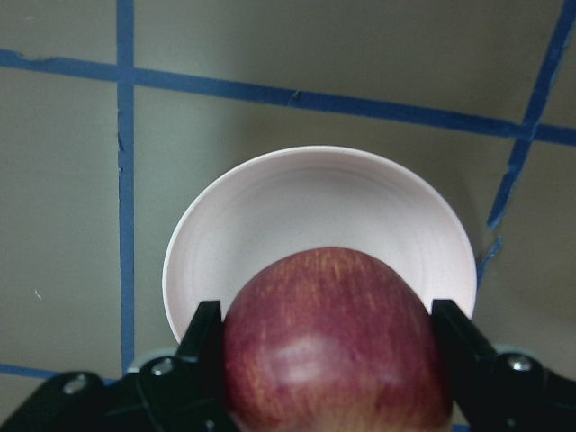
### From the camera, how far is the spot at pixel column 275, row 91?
It's about 248 mm away.

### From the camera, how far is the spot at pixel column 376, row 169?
It's about 240 mm away.

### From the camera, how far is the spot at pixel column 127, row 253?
It's about 292 mm away.

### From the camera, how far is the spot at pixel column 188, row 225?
It's about 257 mm away.

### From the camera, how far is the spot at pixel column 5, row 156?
It's about 270 mm away.

